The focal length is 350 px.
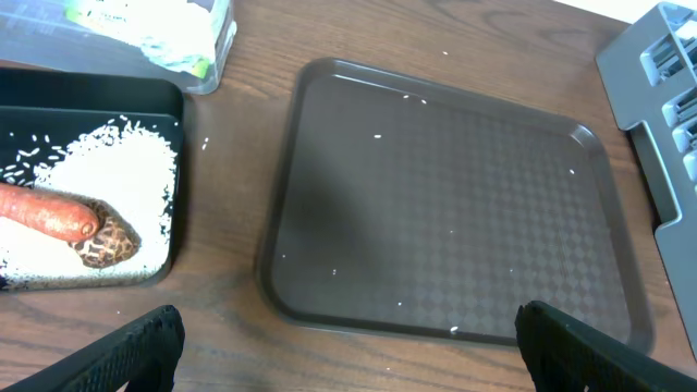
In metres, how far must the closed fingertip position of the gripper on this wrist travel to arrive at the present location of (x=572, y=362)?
0.052

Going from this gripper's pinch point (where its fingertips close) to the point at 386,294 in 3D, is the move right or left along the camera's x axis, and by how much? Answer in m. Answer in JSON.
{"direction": "right", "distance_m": 0.033}

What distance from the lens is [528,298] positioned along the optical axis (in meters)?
0.360

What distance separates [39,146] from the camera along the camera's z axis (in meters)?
0.308

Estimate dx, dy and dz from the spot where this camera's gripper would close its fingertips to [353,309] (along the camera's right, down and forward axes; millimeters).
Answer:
(3, 67, 219)

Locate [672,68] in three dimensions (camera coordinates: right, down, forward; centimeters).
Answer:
(41.9, -16.8, 45.8)

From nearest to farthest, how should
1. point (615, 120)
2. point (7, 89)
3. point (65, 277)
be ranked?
point (65, 277), point (7, 89), point (615, 120)

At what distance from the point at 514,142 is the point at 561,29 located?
28.7 cm

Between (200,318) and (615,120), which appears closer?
(200,318)

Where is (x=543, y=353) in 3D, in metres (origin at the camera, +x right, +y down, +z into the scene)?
(0.047, 0.038, 0.085)

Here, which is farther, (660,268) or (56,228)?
(660,268)

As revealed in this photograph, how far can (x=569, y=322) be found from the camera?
7.8cm

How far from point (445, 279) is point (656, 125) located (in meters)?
0.370

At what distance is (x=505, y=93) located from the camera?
1.585 ft

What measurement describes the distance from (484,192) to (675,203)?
241 mm

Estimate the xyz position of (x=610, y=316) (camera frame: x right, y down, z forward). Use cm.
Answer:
(27.7, 12.8, 37.4)

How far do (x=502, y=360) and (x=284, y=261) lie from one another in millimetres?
222

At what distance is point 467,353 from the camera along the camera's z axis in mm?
323

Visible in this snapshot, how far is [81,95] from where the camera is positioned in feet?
1.044

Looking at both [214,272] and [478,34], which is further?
[478,34]

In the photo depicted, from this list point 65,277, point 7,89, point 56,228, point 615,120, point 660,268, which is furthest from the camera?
point 615,120

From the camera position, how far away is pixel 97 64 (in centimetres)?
34.8

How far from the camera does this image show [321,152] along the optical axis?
14.65 inches

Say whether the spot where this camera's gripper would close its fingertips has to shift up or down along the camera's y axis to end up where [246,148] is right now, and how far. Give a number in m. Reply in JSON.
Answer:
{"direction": "up", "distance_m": 0.082}

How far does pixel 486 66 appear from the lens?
0.497 m

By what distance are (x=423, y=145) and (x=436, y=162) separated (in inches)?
1.00

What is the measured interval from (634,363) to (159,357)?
9.9cm
